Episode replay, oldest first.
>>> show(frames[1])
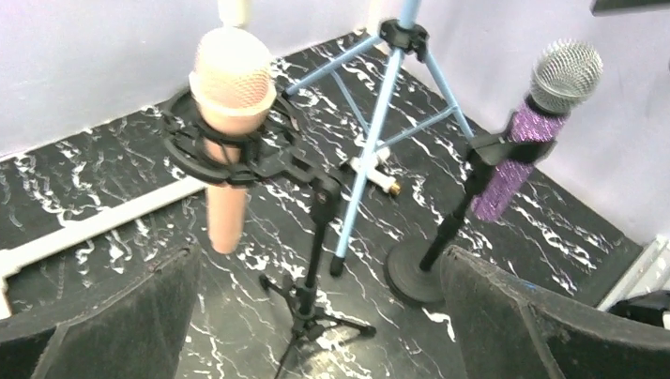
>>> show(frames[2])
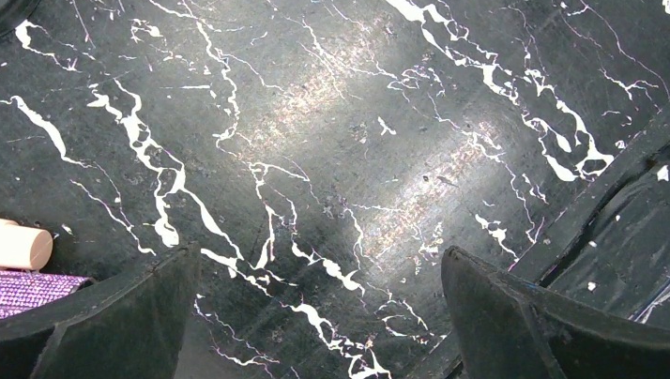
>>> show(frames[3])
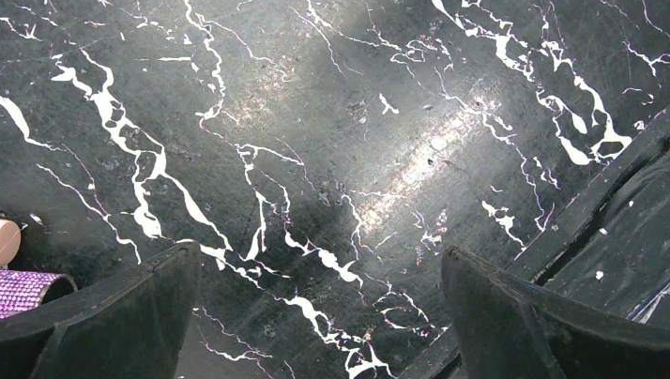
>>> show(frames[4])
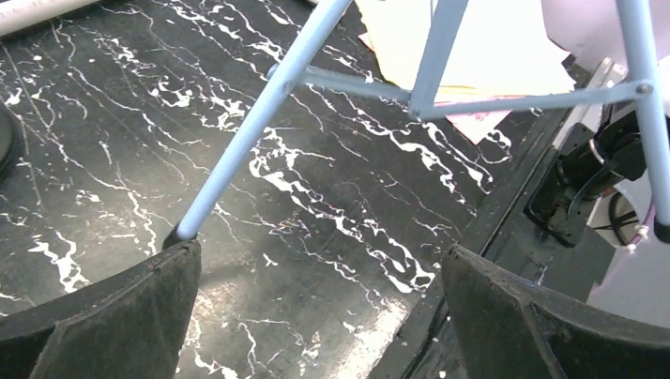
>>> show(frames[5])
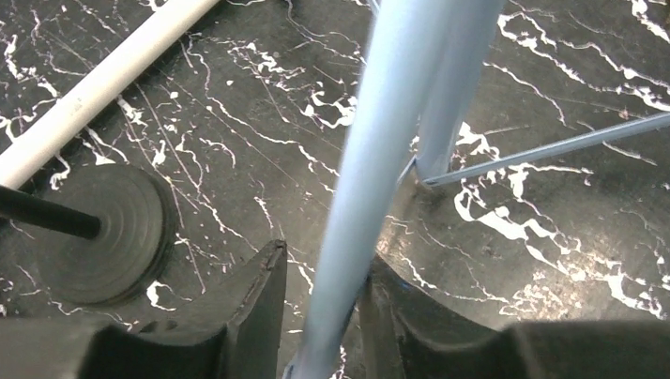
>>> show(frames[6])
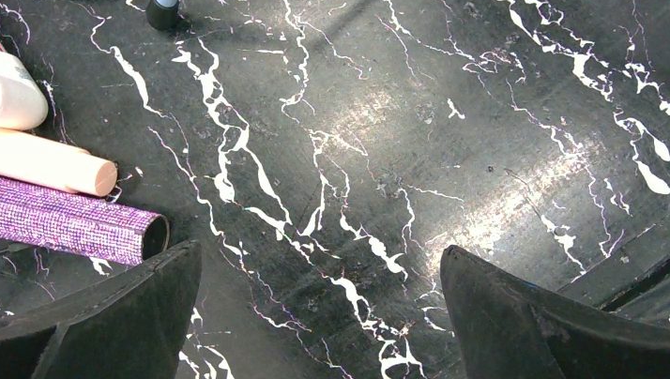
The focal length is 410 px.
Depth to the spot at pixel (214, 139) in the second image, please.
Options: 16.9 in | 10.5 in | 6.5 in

10.5 in

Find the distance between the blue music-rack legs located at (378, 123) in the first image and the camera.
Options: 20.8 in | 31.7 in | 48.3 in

20.8 in

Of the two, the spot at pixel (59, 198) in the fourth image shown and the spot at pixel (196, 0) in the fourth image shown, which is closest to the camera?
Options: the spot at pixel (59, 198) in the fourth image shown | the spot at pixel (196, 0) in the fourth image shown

the spot at pixel (59, 198) in the fourth image shown

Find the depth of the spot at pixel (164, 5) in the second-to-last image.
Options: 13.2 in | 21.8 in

13.2 in

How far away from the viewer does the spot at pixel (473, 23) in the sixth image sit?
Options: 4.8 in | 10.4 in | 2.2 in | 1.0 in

10.4 in

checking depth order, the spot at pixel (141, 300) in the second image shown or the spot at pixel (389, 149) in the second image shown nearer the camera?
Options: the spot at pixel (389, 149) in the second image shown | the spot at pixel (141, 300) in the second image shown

the spot at pixel (141, 300) in the second image shown

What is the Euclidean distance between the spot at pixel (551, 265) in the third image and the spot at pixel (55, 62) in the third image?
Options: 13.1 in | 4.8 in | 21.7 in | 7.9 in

13.1 in

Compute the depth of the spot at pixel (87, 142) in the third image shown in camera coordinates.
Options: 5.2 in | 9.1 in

9.1 in

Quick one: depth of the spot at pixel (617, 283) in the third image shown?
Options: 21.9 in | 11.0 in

11.0 in

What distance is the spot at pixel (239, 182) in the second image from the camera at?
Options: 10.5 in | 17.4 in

10.5 in

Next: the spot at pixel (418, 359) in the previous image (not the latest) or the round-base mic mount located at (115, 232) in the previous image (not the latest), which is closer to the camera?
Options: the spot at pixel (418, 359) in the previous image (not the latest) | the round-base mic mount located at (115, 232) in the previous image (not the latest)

the spot at pixel (418, 359) in the previous image (not the latest)

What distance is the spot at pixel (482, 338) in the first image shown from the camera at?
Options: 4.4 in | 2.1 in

4.4 in

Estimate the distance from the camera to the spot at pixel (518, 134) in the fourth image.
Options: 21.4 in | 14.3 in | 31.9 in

21.4 in

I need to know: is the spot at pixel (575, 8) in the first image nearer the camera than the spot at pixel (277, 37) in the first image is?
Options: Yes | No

Yes

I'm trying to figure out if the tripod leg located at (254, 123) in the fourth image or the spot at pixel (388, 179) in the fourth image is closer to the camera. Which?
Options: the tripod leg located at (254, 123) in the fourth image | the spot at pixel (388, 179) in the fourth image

the tripod leg located at (254, 123) in the fourth image

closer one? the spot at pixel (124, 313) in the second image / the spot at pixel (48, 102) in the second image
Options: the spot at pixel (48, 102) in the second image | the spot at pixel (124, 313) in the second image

the spot at pixel (124, 313) in the second image

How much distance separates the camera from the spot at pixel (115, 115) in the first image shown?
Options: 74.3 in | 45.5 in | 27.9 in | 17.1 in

27.9 in

